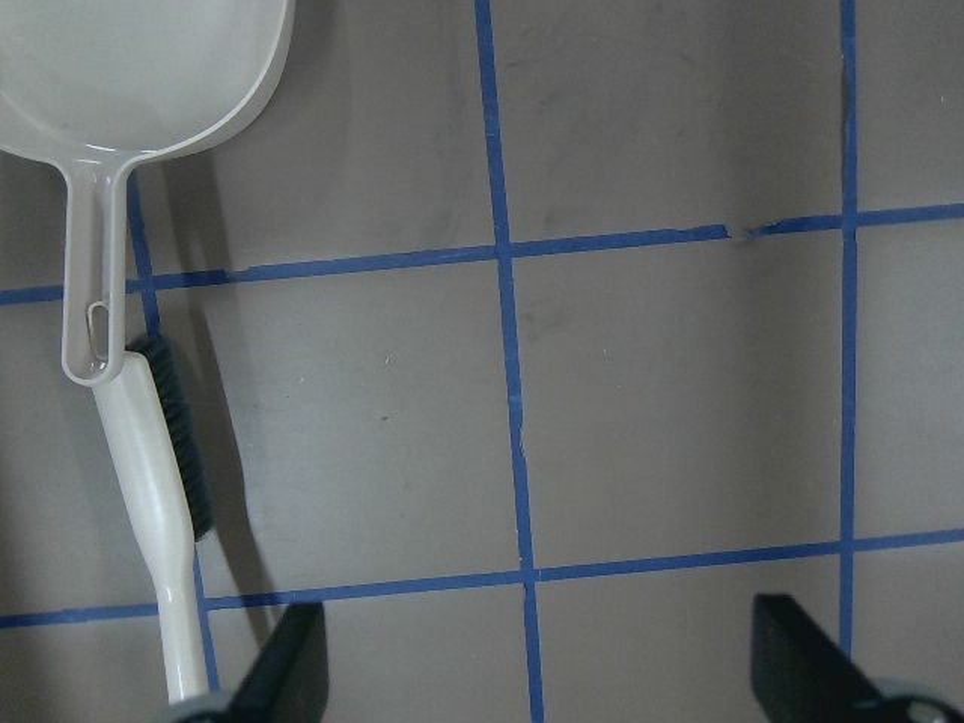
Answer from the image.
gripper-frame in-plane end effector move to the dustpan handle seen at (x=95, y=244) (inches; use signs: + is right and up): (-9.6, 4.0)
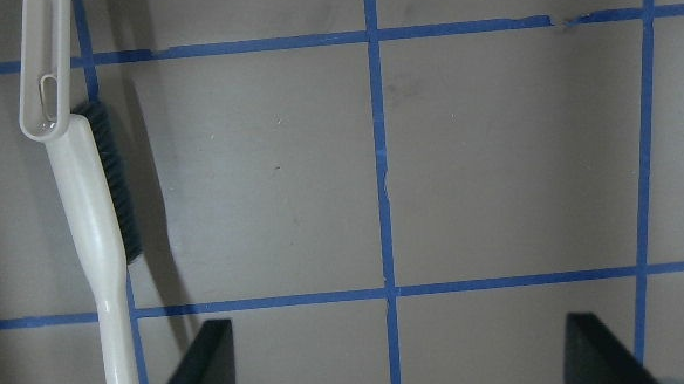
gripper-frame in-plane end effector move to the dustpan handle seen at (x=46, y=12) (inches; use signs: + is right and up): (-9.6, 4.8)
